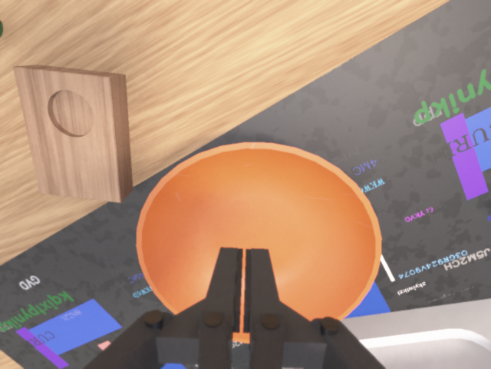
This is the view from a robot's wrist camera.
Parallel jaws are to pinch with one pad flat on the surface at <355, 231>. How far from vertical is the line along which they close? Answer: 51°
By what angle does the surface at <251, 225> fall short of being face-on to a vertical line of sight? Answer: 0°
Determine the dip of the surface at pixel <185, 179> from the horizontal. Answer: 52°
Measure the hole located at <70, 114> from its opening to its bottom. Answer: 0.4cm
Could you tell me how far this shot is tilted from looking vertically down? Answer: 25°
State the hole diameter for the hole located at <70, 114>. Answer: 2.4cm
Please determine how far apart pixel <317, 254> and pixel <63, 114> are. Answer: 17.0cm
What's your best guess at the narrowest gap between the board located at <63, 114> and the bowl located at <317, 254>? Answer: 2.0cm
